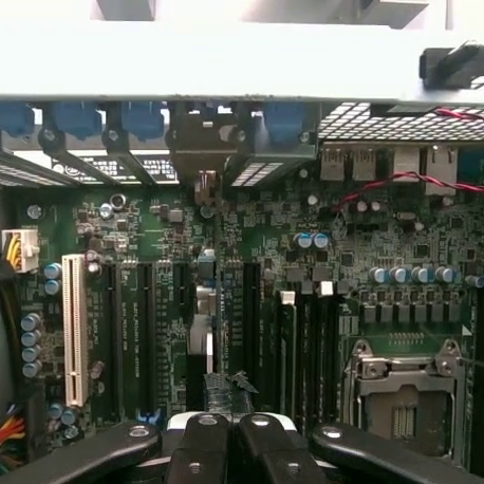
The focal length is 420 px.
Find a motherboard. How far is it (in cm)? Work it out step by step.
Location: (329, 298)
Edges: (21, 288), (475, 308)
Apparent size = √((475 − 21)² + (308 − 288)²) = 454 px
True size ≈ 27.3 cm
Distance = focal length × true size / apparent size = 420 × 27.3 / 454 = 25.3 cm
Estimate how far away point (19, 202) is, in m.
0.239
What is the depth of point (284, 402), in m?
0.247
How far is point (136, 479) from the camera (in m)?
0.093
